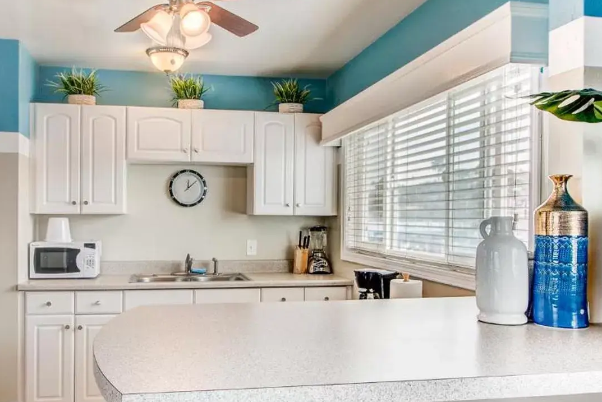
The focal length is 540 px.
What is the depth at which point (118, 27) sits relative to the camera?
9.98 ft

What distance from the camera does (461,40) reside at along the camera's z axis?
2.16 metres

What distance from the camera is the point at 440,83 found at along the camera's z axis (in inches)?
92.6

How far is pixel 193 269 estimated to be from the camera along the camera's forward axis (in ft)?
13.4

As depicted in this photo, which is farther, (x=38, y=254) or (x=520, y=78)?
(x=38, y=254)

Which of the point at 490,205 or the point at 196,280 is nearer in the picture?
the point at 490,205

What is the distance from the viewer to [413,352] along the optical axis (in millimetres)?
1131

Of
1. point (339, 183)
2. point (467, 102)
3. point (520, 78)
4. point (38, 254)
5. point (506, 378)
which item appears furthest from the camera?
point (339, 183)

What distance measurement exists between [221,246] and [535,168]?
2741 millimetres

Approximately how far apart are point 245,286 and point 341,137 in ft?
3.84

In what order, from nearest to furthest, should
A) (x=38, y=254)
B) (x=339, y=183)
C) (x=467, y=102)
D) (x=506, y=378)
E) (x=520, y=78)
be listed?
(x=506, y=378) → (x=520, y=78) → (x=467, y=102) → (x=38, y=254) → (x=339, y=183)

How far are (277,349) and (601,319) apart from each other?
3.16ft

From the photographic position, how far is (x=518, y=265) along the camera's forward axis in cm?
146

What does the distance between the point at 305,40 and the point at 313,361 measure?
288 cm

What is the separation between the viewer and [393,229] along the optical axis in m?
3.25

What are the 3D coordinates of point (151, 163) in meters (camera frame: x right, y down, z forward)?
(-1.14, -0.28, 3.99)

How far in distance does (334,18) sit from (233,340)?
244cm

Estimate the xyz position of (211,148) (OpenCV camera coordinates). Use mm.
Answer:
(-672, -379, 3925)

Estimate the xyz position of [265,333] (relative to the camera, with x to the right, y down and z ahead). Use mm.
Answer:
(-90, 318, 1263)

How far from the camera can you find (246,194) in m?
4.29

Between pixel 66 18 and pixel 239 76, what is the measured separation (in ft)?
5.08

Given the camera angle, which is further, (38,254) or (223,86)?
(223,86)

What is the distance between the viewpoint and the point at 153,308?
5.13 ft
